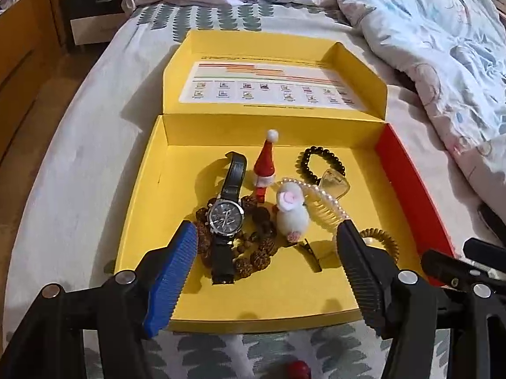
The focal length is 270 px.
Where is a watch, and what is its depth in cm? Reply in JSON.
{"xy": [225, 215], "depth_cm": 27.6}
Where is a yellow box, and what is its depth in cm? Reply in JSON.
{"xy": [184, 167], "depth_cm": 34.6}
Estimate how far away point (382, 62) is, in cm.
63.0
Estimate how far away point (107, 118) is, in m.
0.38
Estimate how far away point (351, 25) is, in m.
0.78
